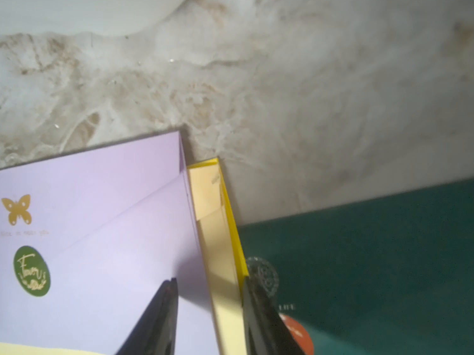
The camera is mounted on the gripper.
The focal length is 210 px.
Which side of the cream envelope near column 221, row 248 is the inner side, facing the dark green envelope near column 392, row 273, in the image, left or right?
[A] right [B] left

A

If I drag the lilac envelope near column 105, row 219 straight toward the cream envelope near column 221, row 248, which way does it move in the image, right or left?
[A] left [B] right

B

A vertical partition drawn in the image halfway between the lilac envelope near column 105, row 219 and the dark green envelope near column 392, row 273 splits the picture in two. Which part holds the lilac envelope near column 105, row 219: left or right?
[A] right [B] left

B

